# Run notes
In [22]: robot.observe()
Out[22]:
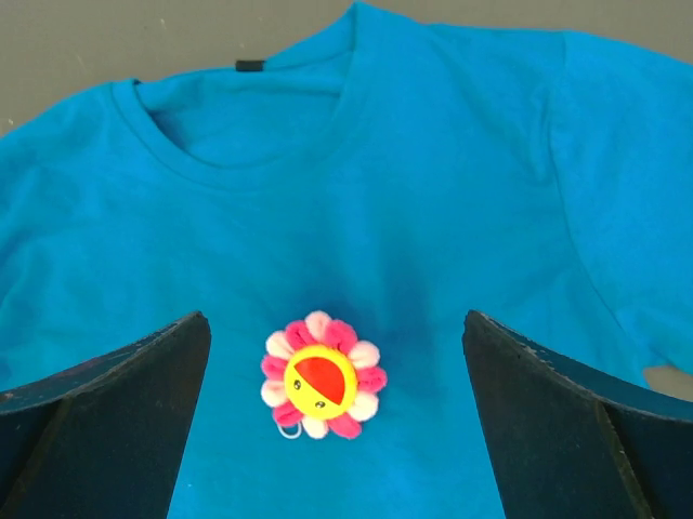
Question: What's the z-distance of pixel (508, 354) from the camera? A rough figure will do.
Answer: 11 centimetres

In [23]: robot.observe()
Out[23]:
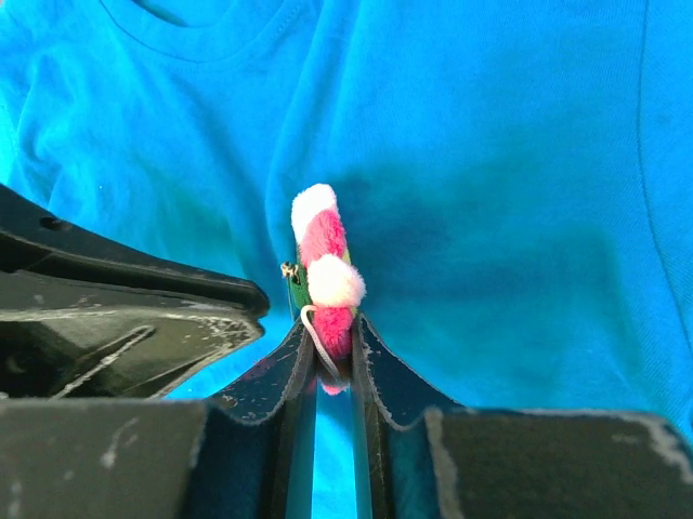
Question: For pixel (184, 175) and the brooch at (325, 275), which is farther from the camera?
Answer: pixel (184, 175)

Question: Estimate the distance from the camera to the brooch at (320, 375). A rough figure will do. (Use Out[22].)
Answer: 22 centimetres

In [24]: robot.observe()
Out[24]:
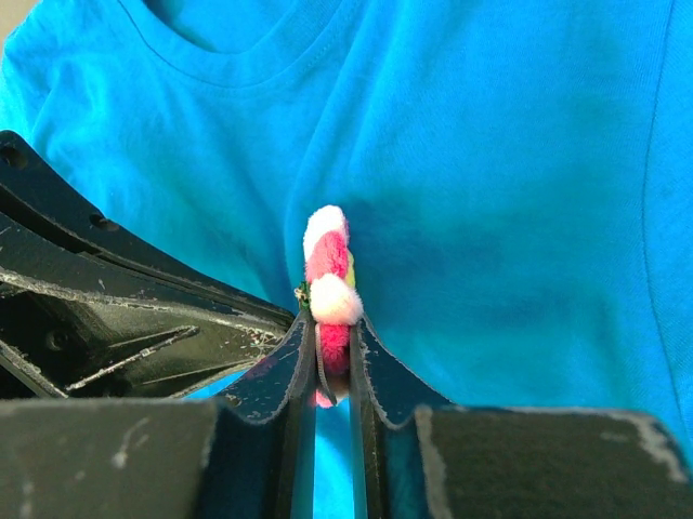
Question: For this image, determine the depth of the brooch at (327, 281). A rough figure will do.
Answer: 12 centimetres

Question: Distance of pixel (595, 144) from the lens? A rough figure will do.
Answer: 12 centimetres

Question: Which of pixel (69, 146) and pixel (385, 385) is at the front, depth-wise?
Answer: pixel (385, 385)

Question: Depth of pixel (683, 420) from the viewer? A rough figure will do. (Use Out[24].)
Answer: 12 centimetres

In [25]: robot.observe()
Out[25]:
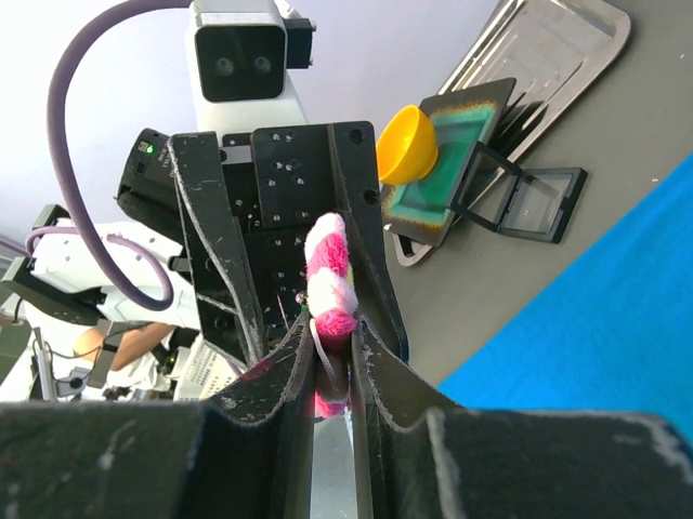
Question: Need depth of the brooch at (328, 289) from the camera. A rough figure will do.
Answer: 12 centimetres

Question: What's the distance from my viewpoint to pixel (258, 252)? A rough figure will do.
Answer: 21 centimetres

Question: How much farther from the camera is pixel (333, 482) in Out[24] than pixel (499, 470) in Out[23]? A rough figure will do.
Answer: 15 centimetres

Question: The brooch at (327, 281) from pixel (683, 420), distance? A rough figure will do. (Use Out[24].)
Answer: 11 centimetres

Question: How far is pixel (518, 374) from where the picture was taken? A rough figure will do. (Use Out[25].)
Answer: 36 centimetres

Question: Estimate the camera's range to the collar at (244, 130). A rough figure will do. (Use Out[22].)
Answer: 27 centimetres

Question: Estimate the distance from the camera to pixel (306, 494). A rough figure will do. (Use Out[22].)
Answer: 23 centimetres

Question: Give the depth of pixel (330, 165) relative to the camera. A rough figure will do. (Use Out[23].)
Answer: 16 centimetres

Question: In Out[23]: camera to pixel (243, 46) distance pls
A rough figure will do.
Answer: 18 centimetres

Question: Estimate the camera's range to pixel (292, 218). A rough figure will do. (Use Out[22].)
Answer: 26 centimetres

